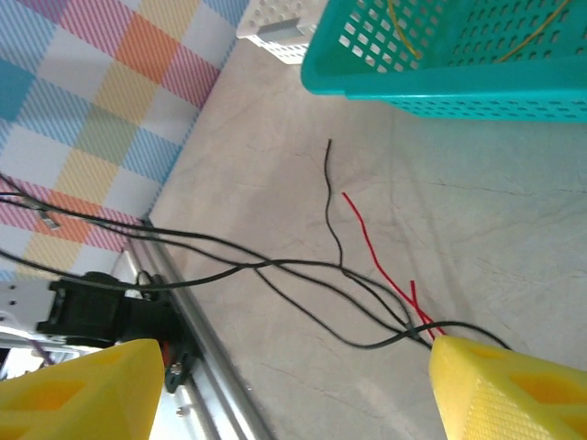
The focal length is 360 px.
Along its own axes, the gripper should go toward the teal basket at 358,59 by 5 centimeters to the right and 6 centimeters up.
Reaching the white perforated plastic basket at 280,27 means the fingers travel 1 centimeter to the left, 9 centimeters up and 35 centimeters forward.
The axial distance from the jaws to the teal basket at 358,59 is 24 centimeters.
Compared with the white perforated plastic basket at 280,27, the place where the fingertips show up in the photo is lower.
